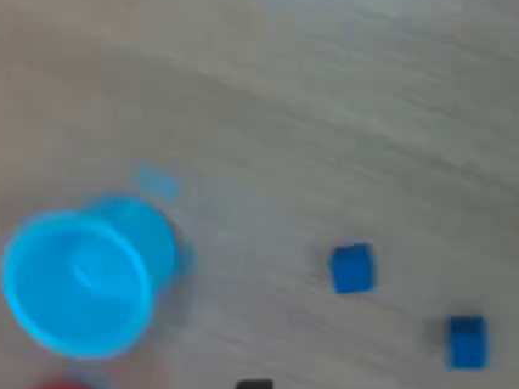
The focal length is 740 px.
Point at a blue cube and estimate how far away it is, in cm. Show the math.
Position in the image: (351, 265)
Edge pixels: (349, 246), (355, 292)
Size in the image = √((355 - 349)² + (292 - 246)²) = 46 px
Physical size ≈ 3.2 cm
Depth = focal length · physical size / size in the image = 740 · 3.2 / 46 = 51.5 cm
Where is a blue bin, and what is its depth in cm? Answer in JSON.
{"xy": [86, 271], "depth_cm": 55.1}
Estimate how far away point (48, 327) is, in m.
0.496
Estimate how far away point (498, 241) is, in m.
0.507
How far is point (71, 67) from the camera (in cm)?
52.2
